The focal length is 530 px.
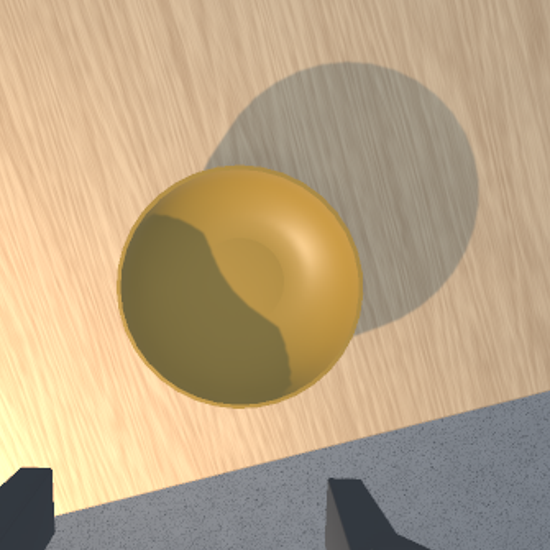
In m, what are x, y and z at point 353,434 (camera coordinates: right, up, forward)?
(0.063, -0.133, 0.445)

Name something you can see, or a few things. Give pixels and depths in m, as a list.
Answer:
- bowl [240,286]: 0.421 m

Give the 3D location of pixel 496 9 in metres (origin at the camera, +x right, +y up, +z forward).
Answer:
(0.154, 0.187, 0.407)

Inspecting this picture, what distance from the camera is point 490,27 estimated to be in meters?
0.408

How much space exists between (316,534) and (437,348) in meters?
0.991

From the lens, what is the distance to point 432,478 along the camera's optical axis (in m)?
1.246

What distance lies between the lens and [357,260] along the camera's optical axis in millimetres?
375

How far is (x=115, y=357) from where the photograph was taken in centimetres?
42.9

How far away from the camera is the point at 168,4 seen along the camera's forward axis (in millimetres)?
396

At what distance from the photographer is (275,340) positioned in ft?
1.387

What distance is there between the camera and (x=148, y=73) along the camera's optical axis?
0.401 meters

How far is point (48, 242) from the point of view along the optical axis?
41.4 cm
